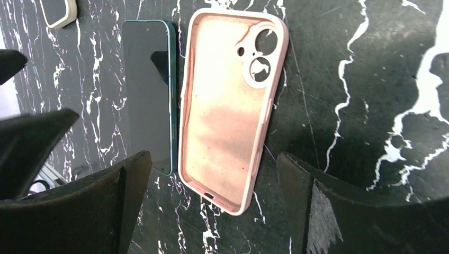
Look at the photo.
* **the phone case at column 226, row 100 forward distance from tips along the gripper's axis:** 46 millimeters
